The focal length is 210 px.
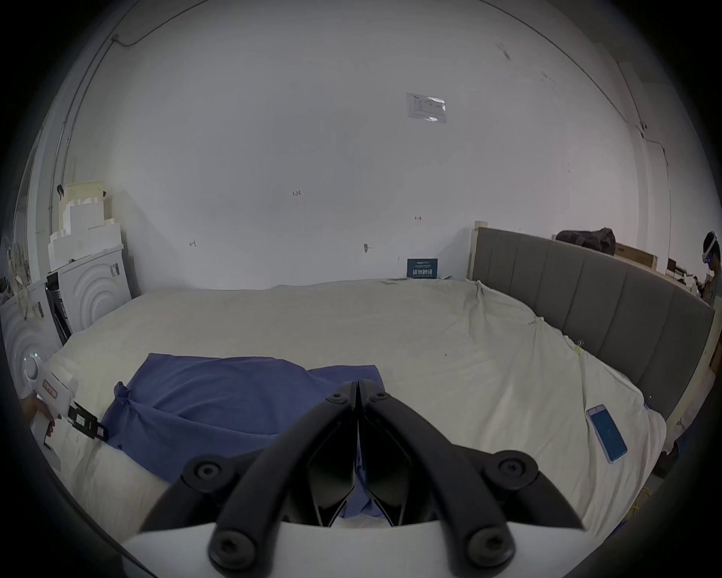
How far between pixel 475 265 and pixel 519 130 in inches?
40.00

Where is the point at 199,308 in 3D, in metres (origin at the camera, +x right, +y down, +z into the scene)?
(-0.696, 0.079, 0.750)

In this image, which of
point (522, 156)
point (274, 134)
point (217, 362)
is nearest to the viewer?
point (217, 362)

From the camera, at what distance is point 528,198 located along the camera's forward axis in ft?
3.404

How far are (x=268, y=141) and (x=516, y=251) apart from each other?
123.2 centimetres

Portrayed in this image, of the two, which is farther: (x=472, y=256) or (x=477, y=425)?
(x=472, y=256)

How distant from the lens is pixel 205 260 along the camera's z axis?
3.211 feet

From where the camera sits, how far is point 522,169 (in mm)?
967

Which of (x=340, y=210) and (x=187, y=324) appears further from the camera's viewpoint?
(x=340, y=210)

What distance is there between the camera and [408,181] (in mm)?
968

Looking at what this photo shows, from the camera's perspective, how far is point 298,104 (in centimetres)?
77.4

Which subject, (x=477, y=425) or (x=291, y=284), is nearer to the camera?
(x=477, y=425)

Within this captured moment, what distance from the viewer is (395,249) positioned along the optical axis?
1077mm

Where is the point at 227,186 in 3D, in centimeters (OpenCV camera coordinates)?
(-68.3, -52.5, 87.3)

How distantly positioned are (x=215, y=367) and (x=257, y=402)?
16.5 cm

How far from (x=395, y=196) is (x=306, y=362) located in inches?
34.01

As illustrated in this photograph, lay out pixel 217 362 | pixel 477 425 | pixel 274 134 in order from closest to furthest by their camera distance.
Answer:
1. pixel 477 425
2. pixel 217 362
3. pixel 274 134

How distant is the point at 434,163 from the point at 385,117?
1.134 ft

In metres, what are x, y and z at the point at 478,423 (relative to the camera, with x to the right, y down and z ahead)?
(0.209, 0.240, 0.297)

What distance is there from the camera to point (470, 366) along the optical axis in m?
0.439

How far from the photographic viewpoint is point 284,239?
1.001m

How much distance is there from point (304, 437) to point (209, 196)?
1252 millimetres

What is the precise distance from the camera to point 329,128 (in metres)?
0.839
